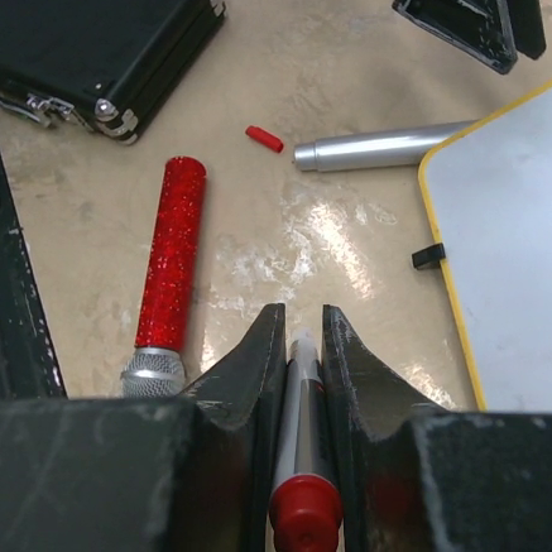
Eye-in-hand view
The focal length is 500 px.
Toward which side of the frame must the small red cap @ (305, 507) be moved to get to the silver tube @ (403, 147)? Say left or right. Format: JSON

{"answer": "right"}

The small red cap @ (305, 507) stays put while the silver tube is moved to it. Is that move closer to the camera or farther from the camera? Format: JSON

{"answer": "closer"}

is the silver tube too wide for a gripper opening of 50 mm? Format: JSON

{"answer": false}

